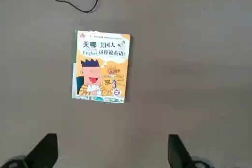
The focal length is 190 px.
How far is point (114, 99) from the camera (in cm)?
67.0
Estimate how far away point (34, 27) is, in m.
0.652
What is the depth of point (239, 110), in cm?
68.9
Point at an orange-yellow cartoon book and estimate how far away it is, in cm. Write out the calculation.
Position in the image: (101, 68)
Edges: (97, 101), (103, 33)
Size in the image = sqrt((103 - 97)^2 + (101 - 33)^2) = 68 px
Real size ≈ 23.7 cm
Depth = focal length * real size / size in the image = 190 * 23.7 / 68 = 66.2 cm
